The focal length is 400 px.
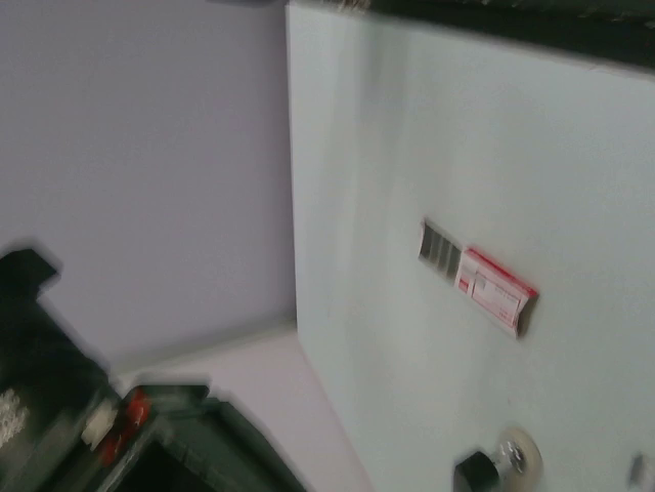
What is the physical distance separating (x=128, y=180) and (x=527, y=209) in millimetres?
708

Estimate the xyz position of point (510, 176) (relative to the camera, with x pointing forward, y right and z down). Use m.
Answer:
(0.324, 0.146, -0.059)

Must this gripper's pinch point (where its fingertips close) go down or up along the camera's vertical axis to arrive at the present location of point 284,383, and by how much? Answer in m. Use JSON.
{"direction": "down", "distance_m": 0.226}

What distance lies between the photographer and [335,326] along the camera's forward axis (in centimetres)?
76.3

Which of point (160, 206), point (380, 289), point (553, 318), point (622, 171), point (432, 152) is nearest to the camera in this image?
point (622, 171)

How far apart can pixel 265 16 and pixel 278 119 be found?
0.18 m

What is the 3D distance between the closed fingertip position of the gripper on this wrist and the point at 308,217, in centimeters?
64.5

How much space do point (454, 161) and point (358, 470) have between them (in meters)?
0.51

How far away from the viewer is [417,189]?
1.517 ft

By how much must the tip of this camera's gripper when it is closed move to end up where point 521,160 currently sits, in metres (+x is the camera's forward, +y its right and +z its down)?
(0.159, 0.150, -0.086)

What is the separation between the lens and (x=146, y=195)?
2.526 ft

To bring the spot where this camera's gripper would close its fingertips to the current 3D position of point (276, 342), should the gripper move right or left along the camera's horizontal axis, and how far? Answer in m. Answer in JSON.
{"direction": "left", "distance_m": 0.105}

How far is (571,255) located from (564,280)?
20 mm

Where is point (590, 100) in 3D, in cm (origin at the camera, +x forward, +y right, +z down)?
(24.1, 15.8, -9.0)

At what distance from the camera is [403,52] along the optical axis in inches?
16.36

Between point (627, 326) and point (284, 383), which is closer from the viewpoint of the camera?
point (627, 326)

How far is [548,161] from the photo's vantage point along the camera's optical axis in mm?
284

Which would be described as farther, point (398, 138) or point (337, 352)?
point (337, 352)

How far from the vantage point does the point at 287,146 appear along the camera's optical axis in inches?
31.77

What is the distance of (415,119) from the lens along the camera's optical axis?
0.43 m

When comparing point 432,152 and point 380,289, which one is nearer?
point 432,152

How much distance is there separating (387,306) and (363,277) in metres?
0.08

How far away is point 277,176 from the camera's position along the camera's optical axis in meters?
0.81

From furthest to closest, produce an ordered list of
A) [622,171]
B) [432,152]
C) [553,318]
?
1. [432,152]
2. [553,318]
3. [622,171]

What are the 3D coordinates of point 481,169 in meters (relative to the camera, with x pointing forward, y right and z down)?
(0.355, 0.134, -0.071)

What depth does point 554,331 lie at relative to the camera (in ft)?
0.99

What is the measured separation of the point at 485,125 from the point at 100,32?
0.69 m
